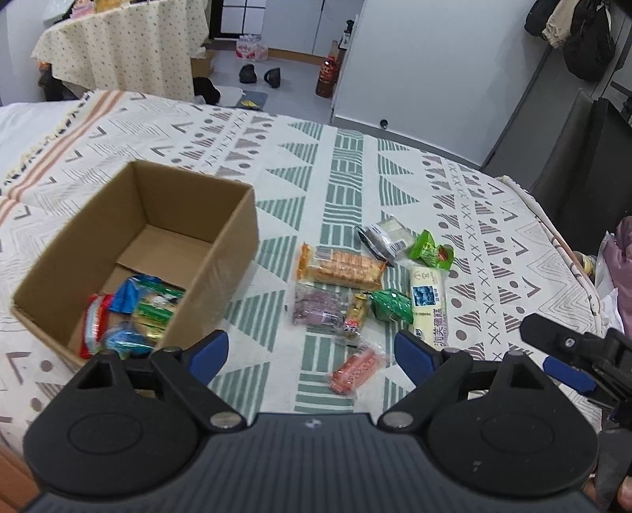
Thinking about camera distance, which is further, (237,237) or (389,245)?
(389,245)

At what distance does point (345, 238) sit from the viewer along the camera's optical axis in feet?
1.269

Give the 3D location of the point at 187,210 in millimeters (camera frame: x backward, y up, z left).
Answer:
(-297, 58, 136)

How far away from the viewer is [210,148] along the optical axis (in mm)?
471

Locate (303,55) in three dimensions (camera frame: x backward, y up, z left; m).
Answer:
(-2.130, 1.845, 0.071)

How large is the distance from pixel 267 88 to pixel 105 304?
189.6 cm

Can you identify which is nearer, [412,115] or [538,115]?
[538,115]

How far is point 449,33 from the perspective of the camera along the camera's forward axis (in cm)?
95.8

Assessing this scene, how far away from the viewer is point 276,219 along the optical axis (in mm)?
382

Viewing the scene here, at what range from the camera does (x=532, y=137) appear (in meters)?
1.028

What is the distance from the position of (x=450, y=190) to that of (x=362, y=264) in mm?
297

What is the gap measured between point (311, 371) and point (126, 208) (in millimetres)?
267

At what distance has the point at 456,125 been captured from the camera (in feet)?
4.437

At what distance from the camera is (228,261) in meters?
0.236

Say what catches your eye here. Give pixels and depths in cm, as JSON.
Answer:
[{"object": "dark green packet", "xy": [390, 304], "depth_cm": 28.7}, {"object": "red-orange pack", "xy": [355, 369], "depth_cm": 25.2}, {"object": "light green packet", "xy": [430, 248], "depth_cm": 36.9}, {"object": "long cream pack", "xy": [428, 299], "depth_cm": 32.1}, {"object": "orange cracker pack", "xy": [339, 266], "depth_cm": 32.8}, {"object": "purple pack", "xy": [316, 310], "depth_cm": 28.9}]

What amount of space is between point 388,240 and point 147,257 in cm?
28.9

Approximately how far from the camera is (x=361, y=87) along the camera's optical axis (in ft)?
4.347

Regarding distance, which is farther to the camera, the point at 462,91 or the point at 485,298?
the point at 462,91
